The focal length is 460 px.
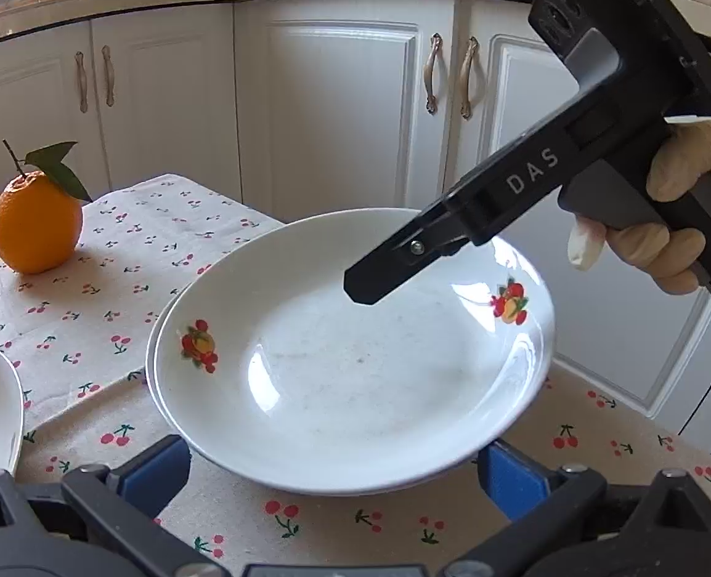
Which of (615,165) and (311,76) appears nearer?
(615,165)

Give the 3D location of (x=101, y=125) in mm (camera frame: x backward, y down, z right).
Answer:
(-887, -387, -570)

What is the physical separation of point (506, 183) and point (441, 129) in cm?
68.4

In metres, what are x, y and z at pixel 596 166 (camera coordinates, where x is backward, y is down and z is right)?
(-0.178, -0.056, 0.106)

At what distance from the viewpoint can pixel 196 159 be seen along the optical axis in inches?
44.34

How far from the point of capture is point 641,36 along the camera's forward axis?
13.5 cm

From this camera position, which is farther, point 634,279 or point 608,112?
point 634,279

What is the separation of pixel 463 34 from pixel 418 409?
701mm

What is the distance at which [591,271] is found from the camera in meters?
0.692

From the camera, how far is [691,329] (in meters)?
0.590

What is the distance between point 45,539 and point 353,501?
13.7cm

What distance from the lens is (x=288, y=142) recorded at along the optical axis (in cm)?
107.5

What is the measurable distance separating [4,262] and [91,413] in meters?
0.198

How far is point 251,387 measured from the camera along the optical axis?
18.9 centimetres

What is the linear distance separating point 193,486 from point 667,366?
2.498 feet

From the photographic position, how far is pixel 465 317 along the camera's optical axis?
20.2 centimetres

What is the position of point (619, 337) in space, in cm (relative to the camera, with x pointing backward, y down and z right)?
(-69.4, 7.5, 45.5)

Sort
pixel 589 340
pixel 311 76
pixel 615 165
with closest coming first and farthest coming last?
pixel 615 165 < pixel 589 340 < pixel 311 76

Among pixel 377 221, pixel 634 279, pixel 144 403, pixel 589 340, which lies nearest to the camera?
pixel 144 403

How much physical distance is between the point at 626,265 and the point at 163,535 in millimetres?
746

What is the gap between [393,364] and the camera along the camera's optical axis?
189 millimetres

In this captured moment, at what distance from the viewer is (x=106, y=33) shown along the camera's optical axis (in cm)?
78.9

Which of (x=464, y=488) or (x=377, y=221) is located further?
(x=377, y=221)
